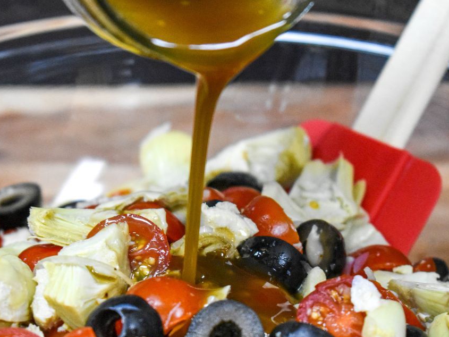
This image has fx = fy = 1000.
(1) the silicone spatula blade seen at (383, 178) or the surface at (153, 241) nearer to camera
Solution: surface at (153, 241)
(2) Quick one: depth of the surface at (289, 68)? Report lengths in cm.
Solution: 41.8
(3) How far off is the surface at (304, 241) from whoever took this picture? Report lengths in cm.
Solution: 33.1
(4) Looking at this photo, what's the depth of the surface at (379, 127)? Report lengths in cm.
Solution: 40.3
